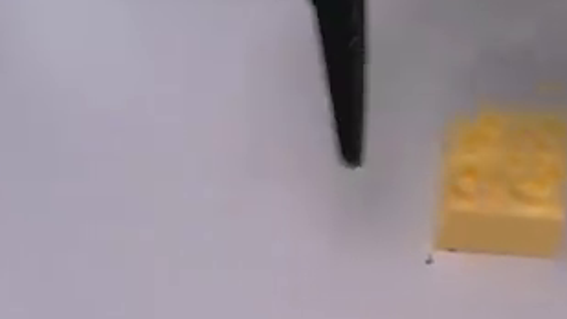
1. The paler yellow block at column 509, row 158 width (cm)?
3.2 cm
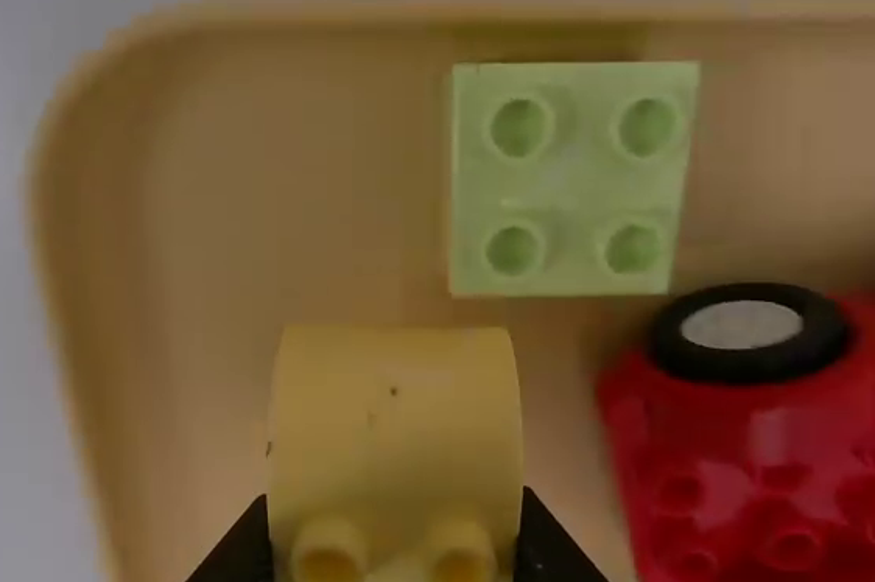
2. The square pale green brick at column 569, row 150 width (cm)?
3.2 cm
